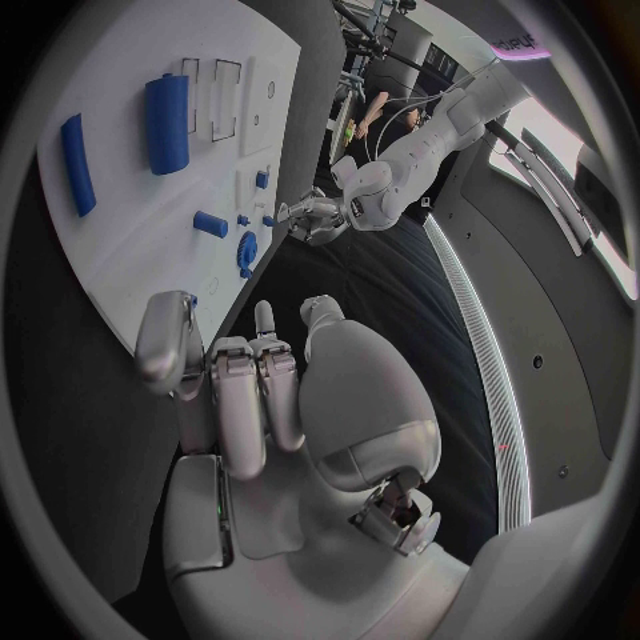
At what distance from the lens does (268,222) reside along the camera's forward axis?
0.36 meters

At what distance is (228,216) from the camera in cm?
22.4

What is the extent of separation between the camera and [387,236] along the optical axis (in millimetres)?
1699

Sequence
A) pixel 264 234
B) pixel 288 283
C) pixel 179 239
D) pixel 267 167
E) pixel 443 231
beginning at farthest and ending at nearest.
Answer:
pixel 443 231, pixel 288 283, pixel 264 234, pixel 267 167, pixel 179 239

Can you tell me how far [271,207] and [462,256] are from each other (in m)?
2.21

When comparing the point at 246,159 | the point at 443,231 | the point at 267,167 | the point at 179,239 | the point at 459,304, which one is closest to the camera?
the point at 179,239

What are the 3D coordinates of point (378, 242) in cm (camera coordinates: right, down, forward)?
(58.2, -56.3, 152.9)

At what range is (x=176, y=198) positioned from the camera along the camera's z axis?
119 millimetres

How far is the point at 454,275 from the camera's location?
5.590 feet

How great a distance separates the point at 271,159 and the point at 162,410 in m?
0.38

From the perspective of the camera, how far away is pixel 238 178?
0.682 ft

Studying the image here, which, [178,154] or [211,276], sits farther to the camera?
[211,276]

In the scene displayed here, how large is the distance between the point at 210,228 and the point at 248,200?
0.443 feet

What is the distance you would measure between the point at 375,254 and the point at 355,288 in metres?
0.51

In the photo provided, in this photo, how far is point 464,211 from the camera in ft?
5.39

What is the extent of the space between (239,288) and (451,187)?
320.5cm

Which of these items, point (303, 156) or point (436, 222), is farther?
point (436, 222)

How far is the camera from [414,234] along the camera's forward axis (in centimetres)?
219.6

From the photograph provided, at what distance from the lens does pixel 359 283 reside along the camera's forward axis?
107.6 centimetres

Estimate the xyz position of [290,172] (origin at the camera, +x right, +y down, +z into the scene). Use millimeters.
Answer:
(-63, -306, 409)

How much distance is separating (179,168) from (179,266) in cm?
8.3

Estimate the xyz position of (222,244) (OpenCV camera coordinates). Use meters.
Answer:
(-0.132, -0.085, 0.229)

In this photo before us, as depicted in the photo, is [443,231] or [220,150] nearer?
[220,150]
